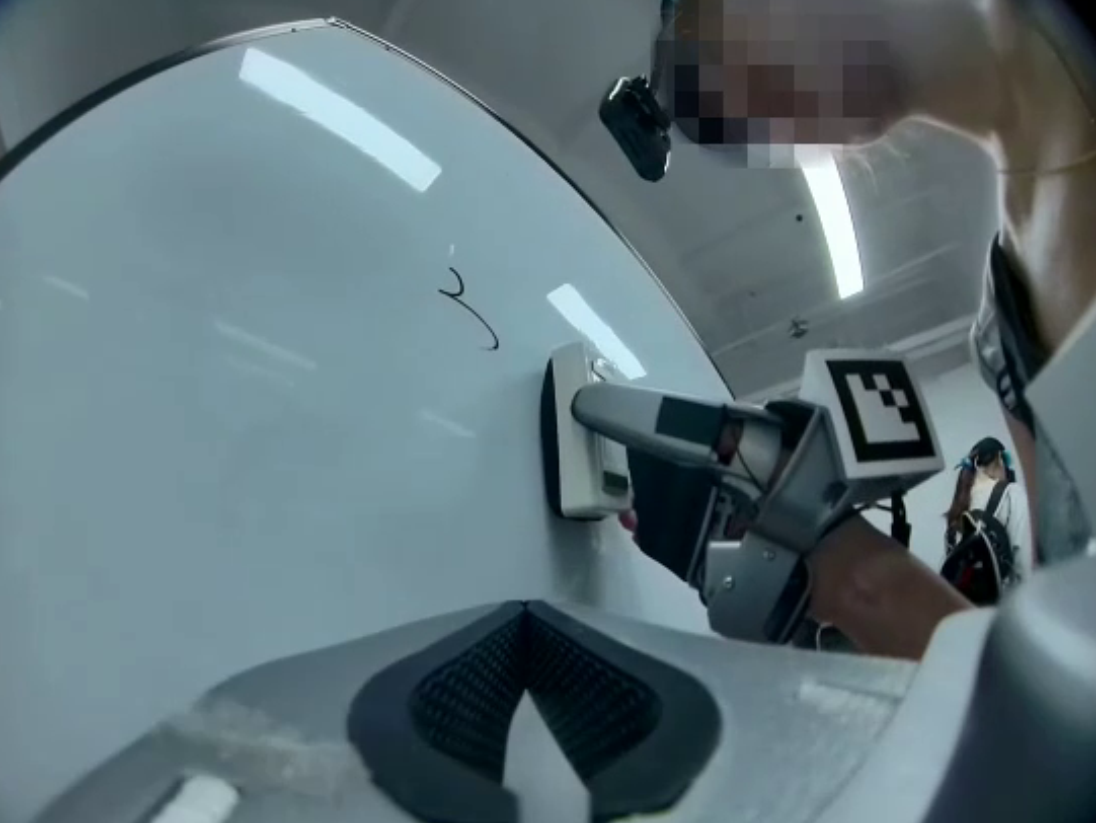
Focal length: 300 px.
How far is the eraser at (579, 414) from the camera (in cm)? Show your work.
Real size ≈ 10.9 cm
Endpoints: (573, 343), (590, 519)
Apparent size = sqrt((590 - 573)^2 + (519 - 343)^2) = 177 px
Distance from the camera = focal length * real size / apparent size = 300 * 10.9 / 177 = 18.5 cm
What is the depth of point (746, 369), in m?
2.009
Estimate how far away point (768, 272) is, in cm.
152.6
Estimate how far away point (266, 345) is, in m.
0.103
